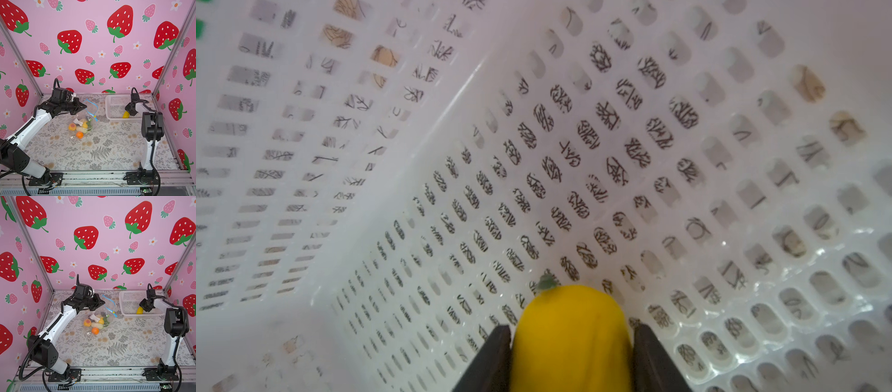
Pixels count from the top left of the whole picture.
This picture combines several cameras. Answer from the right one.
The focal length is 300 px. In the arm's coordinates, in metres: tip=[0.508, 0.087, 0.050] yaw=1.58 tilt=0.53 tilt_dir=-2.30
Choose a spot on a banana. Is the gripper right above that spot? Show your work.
Banana: at (571, 357)
Going straight down, the gripper lands at: (569, 343)
Error right in the image ≈ 0.004 m
Error up in the image ≈ 0.003 m
Image right, in the arm's axes = (cos(yaw), sin(yaw)) = (cos(1.58), sin(1.58)) = (-0.009, 1.000)
Image up, in the arm's axes = (-sin(yaw), cos(yaw)) = (-1.000, -0.009)
Move = error right × image right + error up × image up = 0.004 × (-0.009, 1.000) + 0.003 × (-1.000, -0.009) = (-0.003, 0.004) m
New position = tip + move = (0.508, 0.087) + (-0.003, 0.004) = (0.505, 0.091) m
Length of the move = √((-0.003)² + 0.004²) = 0.005 m
Lined up (within 0.02 m)? 0.005 < 0.02, so yes
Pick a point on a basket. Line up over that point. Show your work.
Basket: at (753, 103)
Going straight down, the gripper lands at: (569, 343)
Error right in the image ≈ 0.049 m
Error up in the image ≈ 0.069 m
Image right, in the arm's axes = (cos(yaw), sin(yaw)) = (cos(1.58), sin(1.58)) = (-0.009, 1.000)
Image up, in the arm's axes = (-sin(yaw), cos(yaw)) = (-1.000, -0.009)
Move = error right × image right + error up × image up = 0.049 × (-0.009, 1.000) + 0.069 × (-1.000, -0.009) = (-0.069, 0.048) m
New position = tip + move = (0.508, 0.087) + (-0.069, 0.048) = (0.439, 0.135) m
Length of the move = √((-0.069)² + 0.048²) = 0.084 m
Lined up already (within 0.02 m)? 0.084 ≥ 0.02, so no
